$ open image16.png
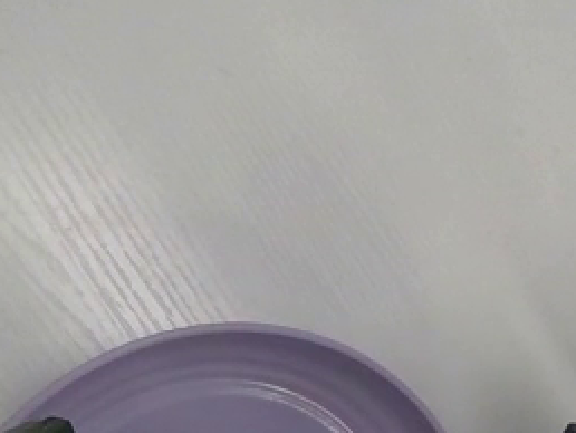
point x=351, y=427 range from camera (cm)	33.9
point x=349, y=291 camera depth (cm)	35.6
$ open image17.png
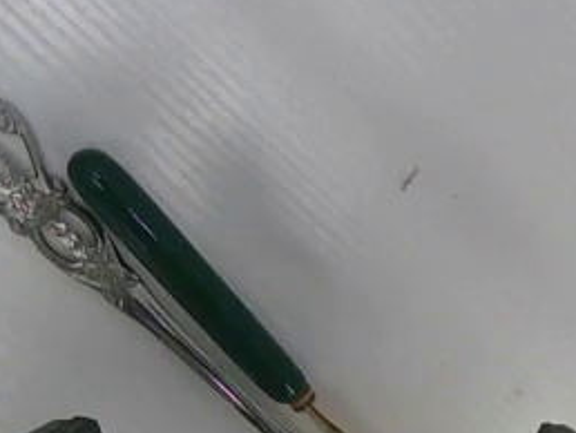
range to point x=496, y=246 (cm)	24.2
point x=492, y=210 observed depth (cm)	24.1
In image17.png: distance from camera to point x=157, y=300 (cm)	22.5
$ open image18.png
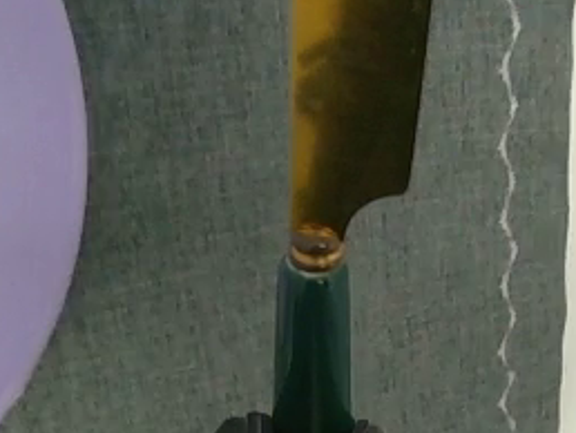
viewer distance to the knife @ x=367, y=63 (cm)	10.1
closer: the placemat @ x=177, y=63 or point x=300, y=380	point x=300, y=380
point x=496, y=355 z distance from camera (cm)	28.2
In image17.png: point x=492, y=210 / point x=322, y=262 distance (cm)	5.0
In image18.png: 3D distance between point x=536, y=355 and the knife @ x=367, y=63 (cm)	21.2
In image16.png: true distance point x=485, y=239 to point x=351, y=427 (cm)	10.4
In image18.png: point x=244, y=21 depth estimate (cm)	22.9
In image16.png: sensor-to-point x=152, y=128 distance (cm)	34.5
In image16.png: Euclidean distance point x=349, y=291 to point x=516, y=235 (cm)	8.5
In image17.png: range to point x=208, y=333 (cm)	22.8
